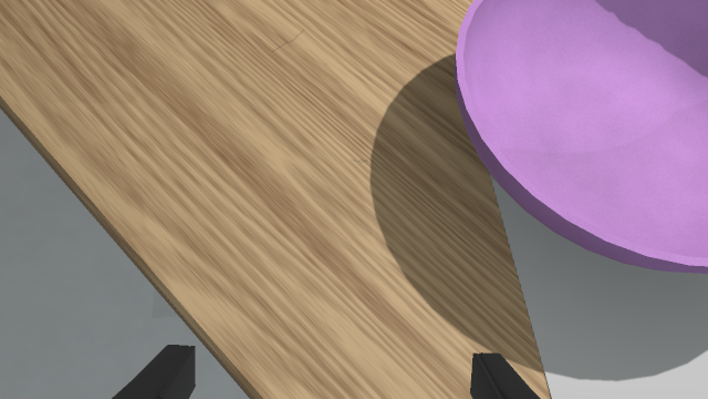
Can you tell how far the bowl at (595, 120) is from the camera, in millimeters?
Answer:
Approximately 250 millimeters.
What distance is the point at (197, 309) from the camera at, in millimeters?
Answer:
Maybe 200 millimeters.
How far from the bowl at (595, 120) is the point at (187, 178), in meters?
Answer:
I'd say 0.178 meters.
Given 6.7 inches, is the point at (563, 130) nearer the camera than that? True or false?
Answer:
false
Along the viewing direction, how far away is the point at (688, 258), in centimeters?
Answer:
That's 17.6 centimeters.
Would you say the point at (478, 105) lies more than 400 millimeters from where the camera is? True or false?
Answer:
false
